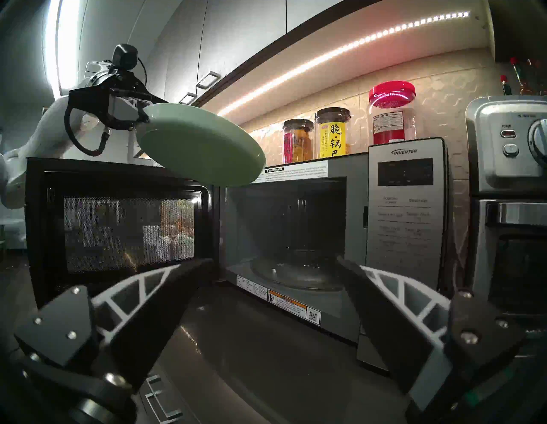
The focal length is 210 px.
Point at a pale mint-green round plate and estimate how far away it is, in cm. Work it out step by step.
Pixel: (192, 142)
Endpoints: (142, 123), (261, 170)
Span in the image = sqrt((261 - 142)^2 + (170 - 123)^2) = 128 px
True span: about 14.9 cm
Depth = focal length * true span / span in the image = 210 * 14.9 / 128 = 24.4 cm
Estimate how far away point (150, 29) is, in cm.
202.9
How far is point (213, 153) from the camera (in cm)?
24.3
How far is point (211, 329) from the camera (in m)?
0.355
